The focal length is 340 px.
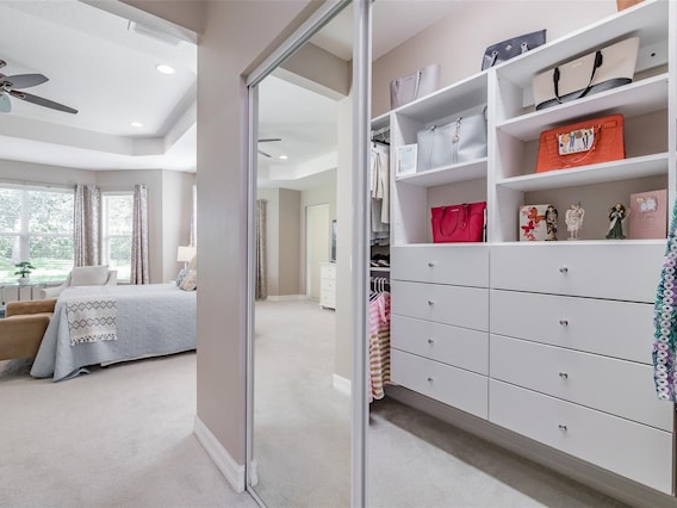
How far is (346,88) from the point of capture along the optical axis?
121cm

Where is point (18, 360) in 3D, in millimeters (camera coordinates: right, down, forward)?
(-3086, 1027, 3166)

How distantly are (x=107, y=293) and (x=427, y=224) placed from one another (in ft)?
10.9

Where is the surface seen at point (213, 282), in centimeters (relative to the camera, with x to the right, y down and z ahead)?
(-68, 15, 183)

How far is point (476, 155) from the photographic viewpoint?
5.58 feet

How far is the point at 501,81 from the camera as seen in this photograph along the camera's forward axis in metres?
1.65

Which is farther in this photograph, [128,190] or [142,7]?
[128,190]

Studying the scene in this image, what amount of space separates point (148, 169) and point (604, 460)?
6956 mm

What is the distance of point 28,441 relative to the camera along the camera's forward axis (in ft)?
6.21

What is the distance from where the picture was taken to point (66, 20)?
6.59 feet

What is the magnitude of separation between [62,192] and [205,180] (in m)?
5.65

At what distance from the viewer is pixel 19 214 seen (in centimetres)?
543

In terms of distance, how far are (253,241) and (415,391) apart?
1.16 m

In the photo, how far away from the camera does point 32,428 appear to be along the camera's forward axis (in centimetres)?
203

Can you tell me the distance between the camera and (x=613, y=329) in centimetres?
127

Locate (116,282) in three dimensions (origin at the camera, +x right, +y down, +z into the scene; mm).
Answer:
(-3633, 456, 5410)

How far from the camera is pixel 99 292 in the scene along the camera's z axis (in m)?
3.56

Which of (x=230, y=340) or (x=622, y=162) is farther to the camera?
(x=230, y=340)

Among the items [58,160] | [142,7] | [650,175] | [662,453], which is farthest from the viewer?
[58,160]

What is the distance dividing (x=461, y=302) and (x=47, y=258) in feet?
22.7

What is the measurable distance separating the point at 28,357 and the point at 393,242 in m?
3.35

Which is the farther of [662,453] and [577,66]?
[577,66]

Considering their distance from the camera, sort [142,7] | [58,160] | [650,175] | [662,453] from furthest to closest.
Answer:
[58,160], [142,7], [650,175], [662,453]
